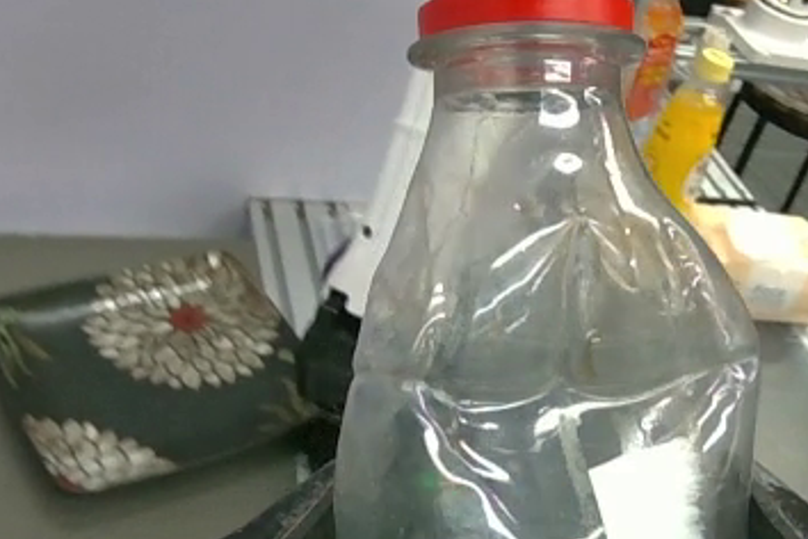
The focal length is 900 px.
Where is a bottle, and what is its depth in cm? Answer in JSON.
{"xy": [548, 441], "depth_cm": 10.1}
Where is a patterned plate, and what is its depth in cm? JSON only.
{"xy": [156, 368], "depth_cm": 63.3}
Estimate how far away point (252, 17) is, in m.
0.689
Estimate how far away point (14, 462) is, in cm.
55.6
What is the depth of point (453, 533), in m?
0.100
